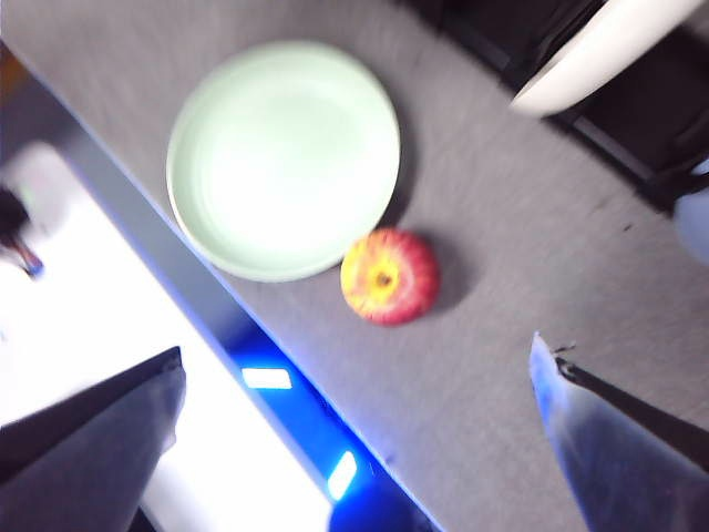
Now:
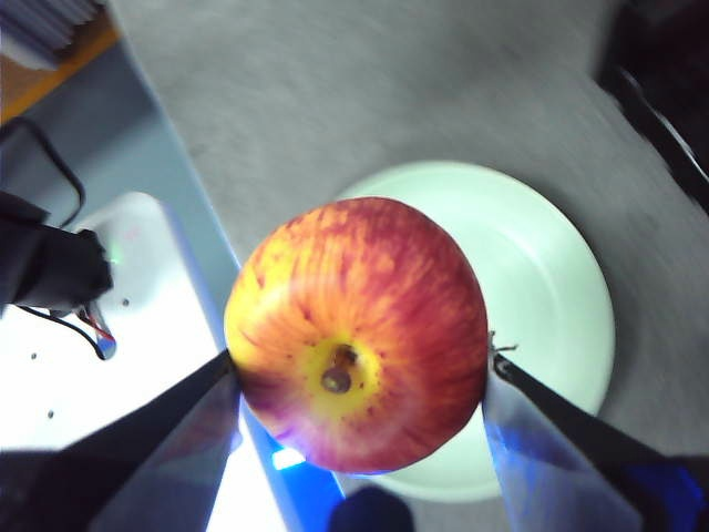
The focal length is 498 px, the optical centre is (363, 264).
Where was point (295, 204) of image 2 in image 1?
[164, 119]
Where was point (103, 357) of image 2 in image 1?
[37, 279]
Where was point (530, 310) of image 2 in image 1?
[348, 141]
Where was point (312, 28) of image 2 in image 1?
out of view
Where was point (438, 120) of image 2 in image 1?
[256, 29]
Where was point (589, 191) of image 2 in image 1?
[370, 49]
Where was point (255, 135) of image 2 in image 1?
[122, 77]
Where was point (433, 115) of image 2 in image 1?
[252, 26]
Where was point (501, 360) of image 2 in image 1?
on the gripper
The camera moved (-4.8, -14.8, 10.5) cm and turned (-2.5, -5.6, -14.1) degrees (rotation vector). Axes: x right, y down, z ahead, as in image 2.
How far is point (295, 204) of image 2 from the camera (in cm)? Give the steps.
In image 1: (164, 119)
Lens distortion: small
Without the rotation = (164, 119) rotated by (2.5, 5.6, 14.1) degrees = (258, 62)
Disparity in y = 62 − 204 = -142 px
Pixels from centre = 62 − 264 = -202 px
Depth = (focal length × move down − pixels from centre × move ahead) / disparity = (498 × (-14.8) − (-202) × 10.5) / (-142) = (-7370.4 − (-2121)) / (-142) = -5249.4 / (-142) = 37.0 cm
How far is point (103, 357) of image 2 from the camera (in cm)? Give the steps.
In image 1: (37, 279)
Lens distortion: small
Without the rotation = (37, 279) rotated by (2.5, 5.6, 14.1) degrees = (110, 187)
Disparity in y = 187 − 357 = -170 px
Pixels from centre = 187 − 264 = -77 px
Depth = (focal length × move down − pixels from centre × move ahead) / disparity = (498 × (-14.8) − (-77) × 10.5) / (-170) = (-7370.4 − (-808.5)) / (-170) = -6561.9 / (-170) = 38.6 cm
